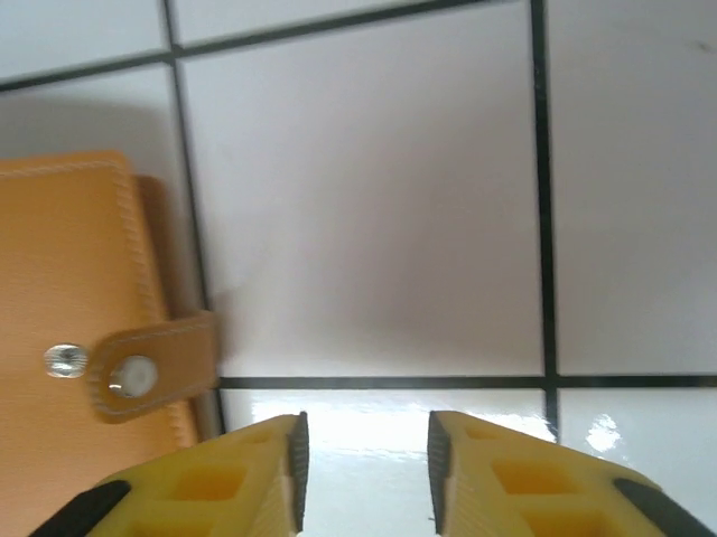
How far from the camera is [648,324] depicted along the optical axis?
111 millimetres

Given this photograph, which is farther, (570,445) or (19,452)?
(19,452)

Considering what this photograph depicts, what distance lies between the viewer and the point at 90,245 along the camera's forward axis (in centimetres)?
13.8

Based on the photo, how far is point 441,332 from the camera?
0.401 feet

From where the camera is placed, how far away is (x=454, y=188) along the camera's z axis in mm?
116

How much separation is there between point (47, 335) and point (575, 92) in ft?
0.576

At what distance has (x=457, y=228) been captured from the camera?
4.62 inches

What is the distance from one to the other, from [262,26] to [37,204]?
0.090 metres

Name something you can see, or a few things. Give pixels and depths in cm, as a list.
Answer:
- holder (67, 291): 14.3 cm

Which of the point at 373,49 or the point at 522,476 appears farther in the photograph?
the point at 373,49

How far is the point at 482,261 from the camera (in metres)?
0.117

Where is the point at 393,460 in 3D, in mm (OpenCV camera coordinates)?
(11, 56, 131)

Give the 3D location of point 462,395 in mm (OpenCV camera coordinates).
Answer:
(29, 34, 123)

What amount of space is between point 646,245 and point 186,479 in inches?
4.45

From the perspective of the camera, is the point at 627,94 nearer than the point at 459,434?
No

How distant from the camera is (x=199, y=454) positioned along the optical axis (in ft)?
0.235

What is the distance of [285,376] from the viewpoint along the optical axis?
0.134 metres

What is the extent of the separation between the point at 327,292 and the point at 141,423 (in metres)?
0.080
